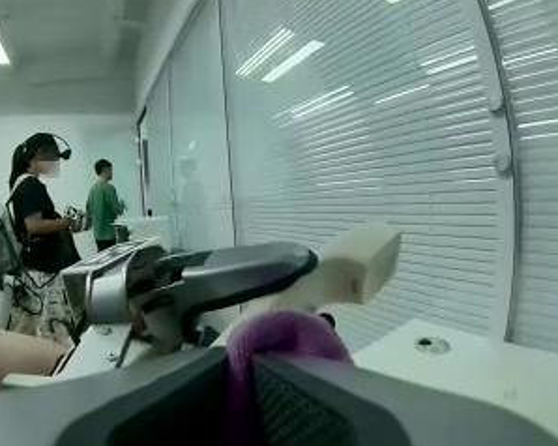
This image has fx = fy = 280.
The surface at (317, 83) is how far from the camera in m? About 0.82 meters.
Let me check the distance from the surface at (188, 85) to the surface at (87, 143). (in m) About 2.87 meters.
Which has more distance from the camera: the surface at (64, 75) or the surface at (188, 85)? The surface at (64, 75).
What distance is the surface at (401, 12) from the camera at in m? About 0.55 meters.
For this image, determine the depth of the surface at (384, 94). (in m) About 0.64 meters.
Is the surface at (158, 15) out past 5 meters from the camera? No.
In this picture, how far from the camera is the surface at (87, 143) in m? About 3.56 meters.
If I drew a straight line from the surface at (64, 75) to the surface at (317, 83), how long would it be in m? About 4.54 meters.
